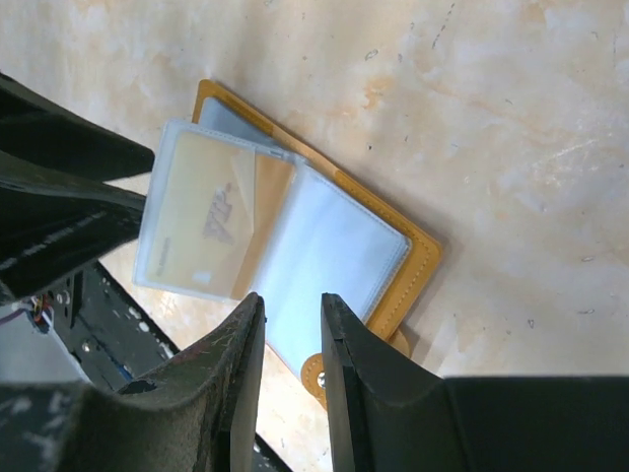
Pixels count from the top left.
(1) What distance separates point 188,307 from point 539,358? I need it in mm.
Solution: approx. 213 mm
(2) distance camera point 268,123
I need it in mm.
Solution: approx. 212 mm
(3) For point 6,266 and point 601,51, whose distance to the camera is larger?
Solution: point 6,266
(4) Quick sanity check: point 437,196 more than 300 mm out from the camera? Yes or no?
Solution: no
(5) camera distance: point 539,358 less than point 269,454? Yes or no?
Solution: yes
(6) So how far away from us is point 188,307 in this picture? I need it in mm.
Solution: approx. 291 mm
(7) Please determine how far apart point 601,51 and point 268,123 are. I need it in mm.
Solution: approx. 135 mm
